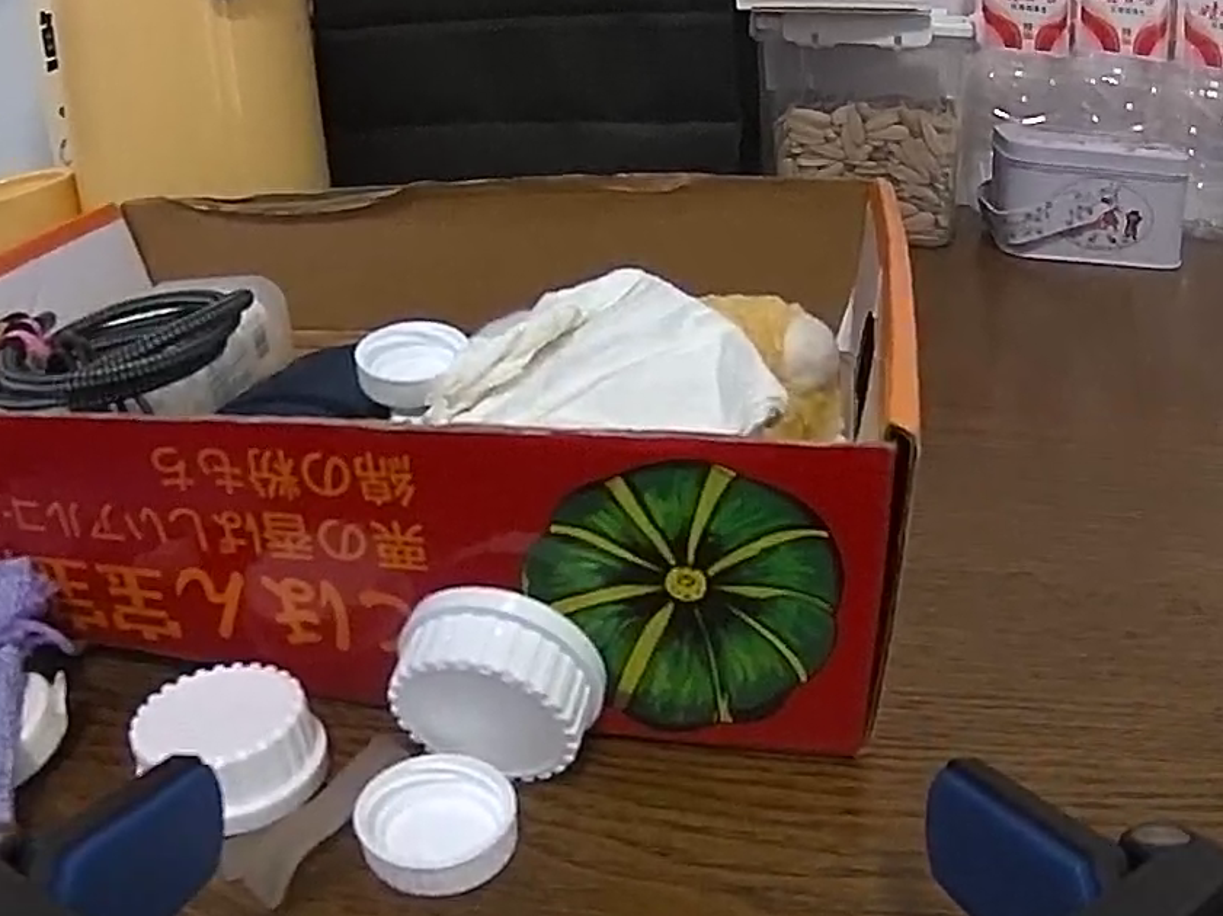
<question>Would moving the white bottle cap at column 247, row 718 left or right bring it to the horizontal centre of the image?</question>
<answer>right</answer>
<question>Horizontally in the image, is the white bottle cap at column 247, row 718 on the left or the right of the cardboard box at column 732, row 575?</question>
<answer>left</answer>
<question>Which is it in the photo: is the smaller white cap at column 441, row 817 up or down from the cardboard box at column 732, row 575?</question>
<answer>down</answer>
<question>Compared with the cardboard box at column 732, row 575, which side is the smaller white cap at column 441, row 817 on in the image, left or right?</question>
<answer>left</answer>
